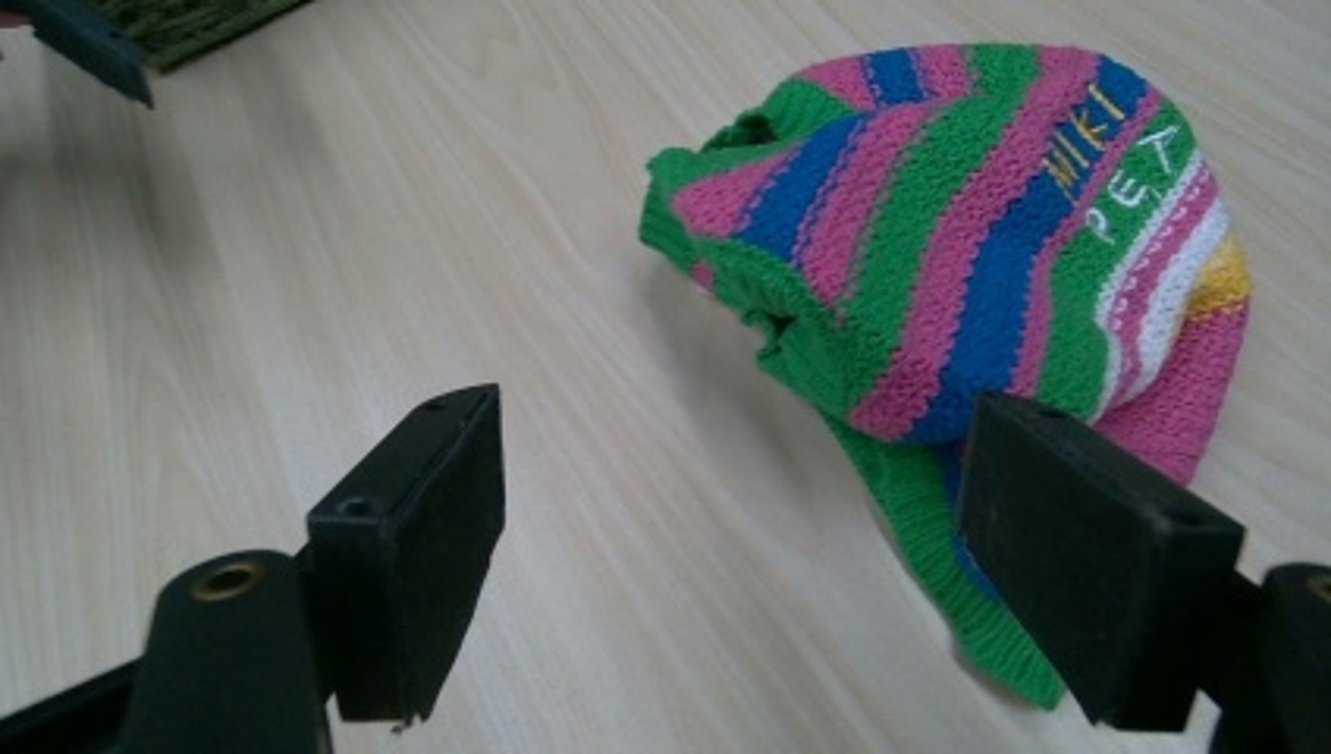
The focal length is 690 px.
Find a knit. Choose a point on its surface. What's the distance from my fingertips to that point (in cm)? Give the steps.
Where the fingertips would meet: at (718, 416), depth: about 11.2 cm
Knit: at (949, 215), depth: about 17.2 cm
Forward = object depth - fingertip depth = 17.2 - 11.2 = 6.0 cm
Right of the fingertips: about 6.3 cm
Down from the fingertips: about -4.7 cm
Total distance = sqrt(forward^2 + right^2 + down^2) = sqrt(6.0^2 + 6.3^2 + (-4.7)^2) = 9.9 cm
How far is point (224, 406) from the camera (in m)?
0.244
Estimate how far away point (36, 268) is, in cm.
29.0
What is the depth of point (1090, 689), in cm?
7.0
